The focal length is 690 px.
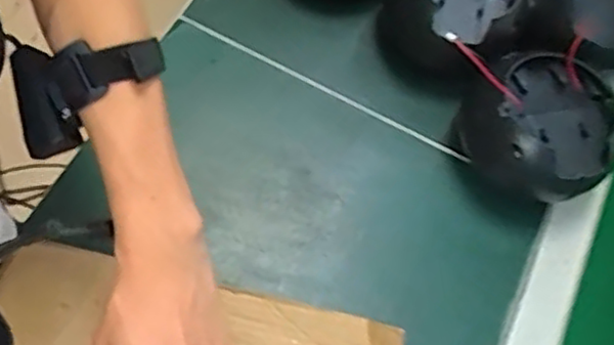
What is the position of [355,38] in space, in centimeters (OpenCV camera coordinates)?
(5.0, -14.1, 72.1)

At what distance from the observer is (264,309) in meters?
0.582

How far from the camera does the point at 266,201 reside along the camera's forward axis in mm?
633

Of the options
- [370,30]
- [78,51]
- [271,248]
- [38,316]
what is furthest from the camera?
[370,30]

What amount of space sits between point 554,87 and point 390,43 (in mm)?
161

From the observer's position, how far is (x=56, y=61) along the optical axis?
38.8cm

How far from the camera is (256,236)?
0.617 meters

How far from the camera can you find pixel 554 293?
0.648 m

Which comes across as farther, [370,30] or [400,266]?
[370,30]

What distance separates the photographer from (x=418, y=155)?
0.662 metres

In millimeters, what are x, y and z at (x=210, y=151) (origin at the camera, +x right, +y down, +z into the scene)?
(-91, -20, 642)

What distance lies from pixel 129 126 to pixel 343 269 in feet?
0.950

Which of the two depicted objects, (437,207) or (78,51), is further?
(437,207)

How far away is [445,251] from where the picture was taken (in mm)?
630

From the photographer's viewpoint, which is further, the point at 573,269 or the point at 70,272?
the point at 573,269

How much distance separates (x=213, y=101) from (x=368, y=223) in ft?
0.611

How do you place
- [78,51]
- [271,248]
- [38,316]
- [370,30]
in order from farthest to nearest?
[370,30]
[271,248]
[38,316]
[78,51]

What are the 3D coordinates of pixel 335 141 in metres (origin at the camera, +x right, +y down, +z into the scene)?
(0.026, -0.030, 0.664)

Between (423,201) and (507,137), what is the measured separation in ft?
0.316

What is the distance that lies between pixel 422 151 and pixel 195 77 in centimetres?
22.9

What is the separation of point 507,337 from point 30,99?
42.7 cm

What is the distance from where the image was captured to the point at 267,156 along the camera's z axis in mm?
653

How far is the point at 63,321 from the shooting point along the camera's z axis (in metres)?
0.556
